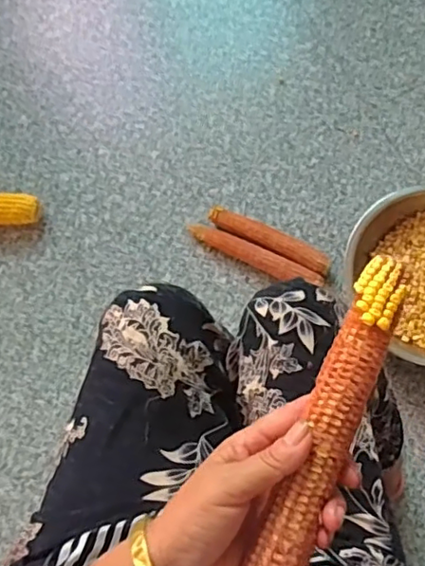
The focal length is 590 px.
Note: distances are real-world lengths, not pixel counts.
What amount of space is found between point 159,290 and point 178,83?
62.9cm

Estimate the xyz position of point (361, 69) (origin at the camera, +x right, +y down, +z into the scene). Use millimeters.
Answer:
(269, -381, 1050)

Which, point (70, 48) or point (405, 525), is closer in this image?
point (405, 525)

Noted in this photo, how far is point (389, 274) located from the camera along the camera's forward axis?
13.03 inches

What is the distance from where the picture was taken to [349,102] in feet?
3.381

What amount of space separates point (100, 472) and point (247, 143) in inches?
27.03

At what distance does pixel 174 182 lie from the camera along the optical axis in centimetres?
102.3

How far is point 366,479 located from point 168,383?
0.188 metres

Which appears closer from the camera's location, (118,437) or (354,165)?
(118,437)

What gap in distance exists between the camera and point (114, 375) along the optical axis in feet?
1.734

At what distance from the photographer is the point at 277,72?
1.069m

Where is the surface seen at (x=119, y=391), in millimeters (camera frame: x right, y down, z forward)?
(-78, 93, 519)

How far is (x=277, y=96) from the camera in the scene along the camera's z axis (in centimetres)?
105.6

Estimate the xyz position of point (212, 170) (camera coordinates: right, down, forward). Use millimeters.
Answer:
(5, -191, 1025)

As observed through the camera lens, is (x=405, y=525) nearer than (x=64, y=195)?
Yes

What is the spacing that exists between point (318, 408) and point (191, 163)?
76.5 centimetres

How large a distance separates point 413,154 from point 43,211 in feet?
2.053

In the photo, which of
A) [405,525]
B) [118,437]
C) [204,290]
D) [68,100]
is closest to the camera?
[118,437]

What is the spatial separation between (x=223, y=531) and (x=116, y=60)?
0.978m

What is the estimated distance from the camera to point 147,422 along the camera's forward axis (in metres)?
0.509

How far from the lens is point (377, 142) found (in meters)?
1.001

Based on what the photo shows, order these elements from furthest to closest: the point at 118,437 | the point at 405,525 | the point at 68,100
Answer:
the point at 68,100 → the point at 405,525 → the point at 118,437

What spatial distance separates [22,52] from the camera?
1.138 metres
